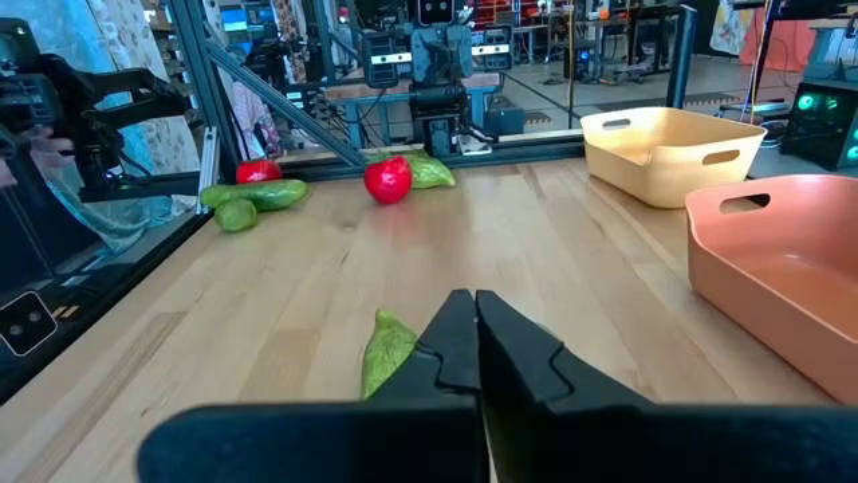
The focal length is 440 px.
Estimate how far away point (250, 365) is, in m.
0.334
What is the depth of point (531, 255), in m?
0.446
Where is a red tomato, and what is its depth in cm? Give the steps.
Pixel: (385, 175)
Edges: (367, 189), (410, 173)
Span in pixels = sqrt((410 - 367)^2 + (189 - 173)^2) = 46 px
True span ≈ 6.4 cm
Distance from the camera = focal length * true span / span in pixels = 440 * 6.4 / 46 = 61.2 cm
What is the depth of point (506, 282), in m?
0.405
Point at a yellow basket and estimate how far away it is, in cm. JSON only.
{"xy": [665, 152], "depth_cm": 47.3}
